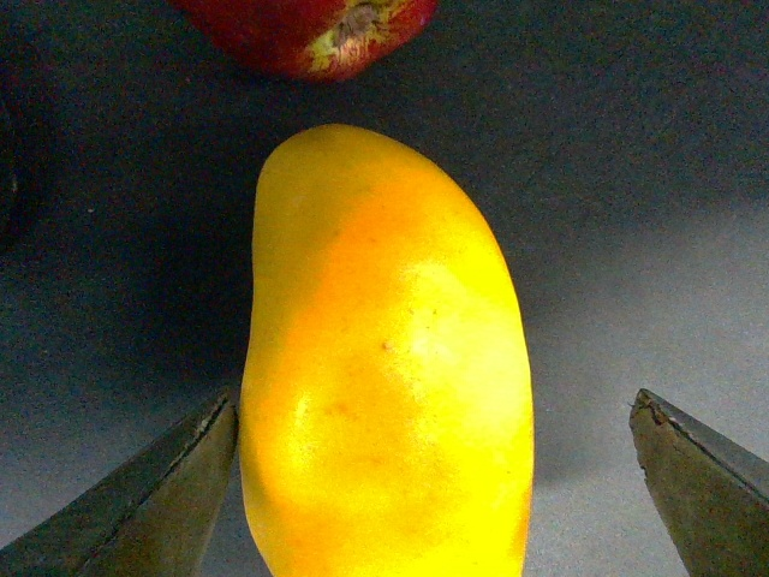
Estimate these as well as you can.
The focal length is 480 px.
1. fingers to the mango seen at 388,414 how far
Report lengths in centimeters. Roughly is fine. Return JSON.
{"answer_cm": 2}
